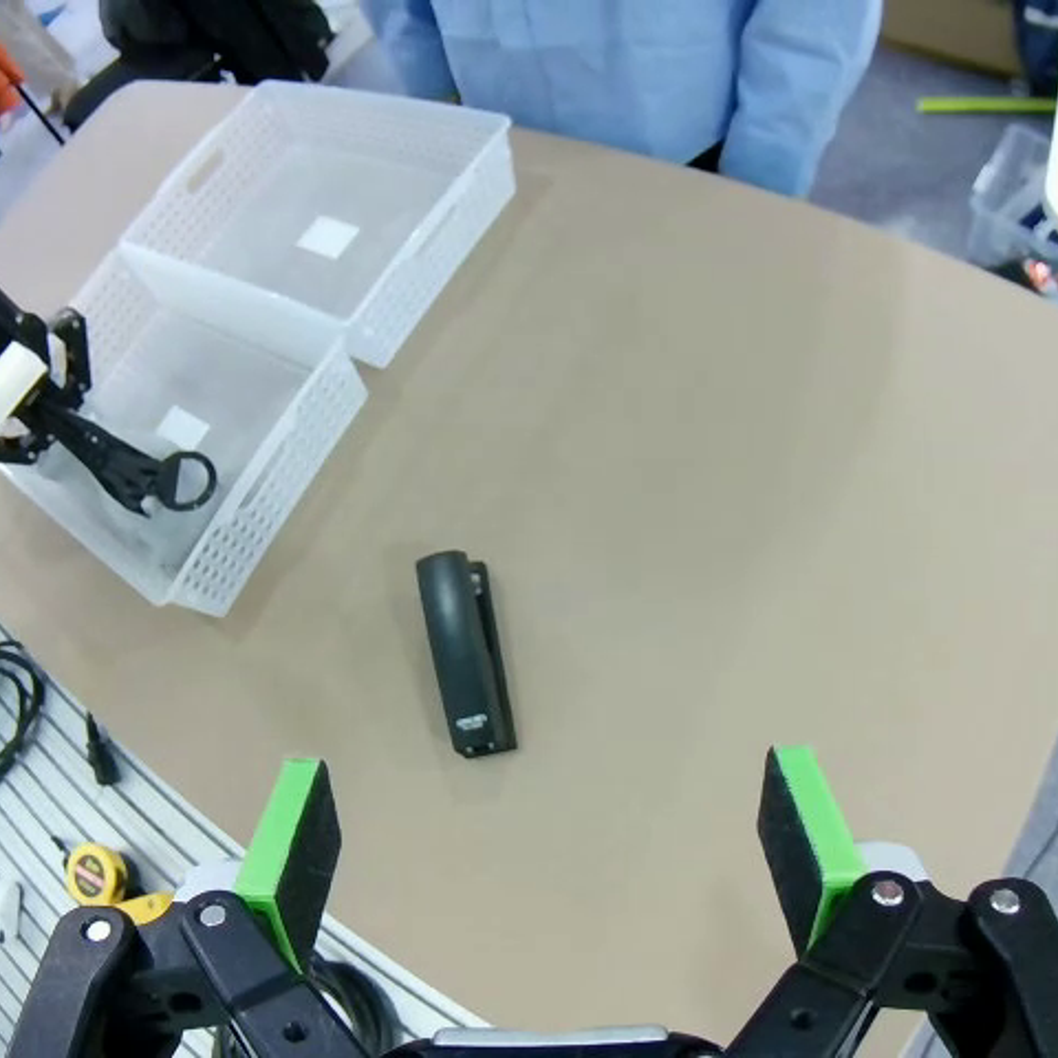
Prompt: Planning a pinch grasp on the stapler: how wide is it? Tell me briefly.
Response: roughly 3.9cm

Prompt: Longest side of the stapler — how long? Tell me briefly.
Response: About 11.5cm, I think.

